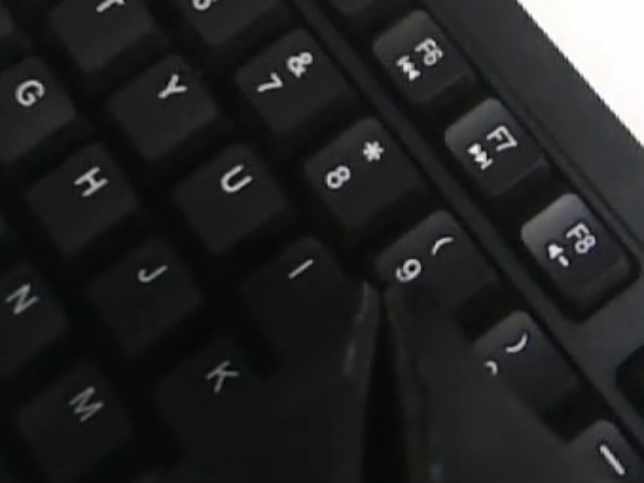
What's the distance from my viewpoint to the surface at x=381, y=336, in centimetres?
Somewhere near 10.0 cm.

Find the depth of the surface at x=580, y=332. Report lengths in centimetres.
The camera is 14.1 cm from the surface at x=580, y=332.

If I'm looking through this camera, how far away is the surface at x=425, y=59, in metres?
About 0.146 m from the camera.

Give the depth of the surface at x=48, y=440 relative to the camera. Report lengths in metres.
The surface at x=48, y=440 sits about 0.146 m away.

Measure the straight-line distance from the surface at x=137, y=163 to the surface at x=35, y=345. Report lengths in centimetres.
Estimated: 3.1 cm.

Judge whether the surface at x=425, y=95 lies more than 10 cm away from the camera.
Yes.

